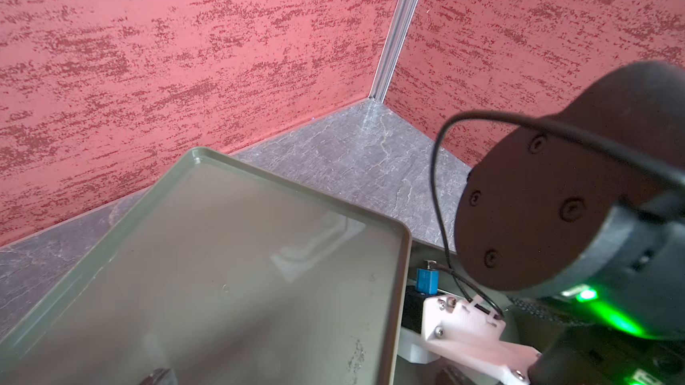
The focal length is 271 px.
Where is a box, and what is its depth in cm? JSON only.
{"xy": [214, 259], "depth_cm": 18.7}
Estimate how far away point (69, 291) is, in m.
0.159
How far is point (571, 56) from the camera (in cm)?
48.2
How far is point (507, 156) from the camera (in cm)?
10.2
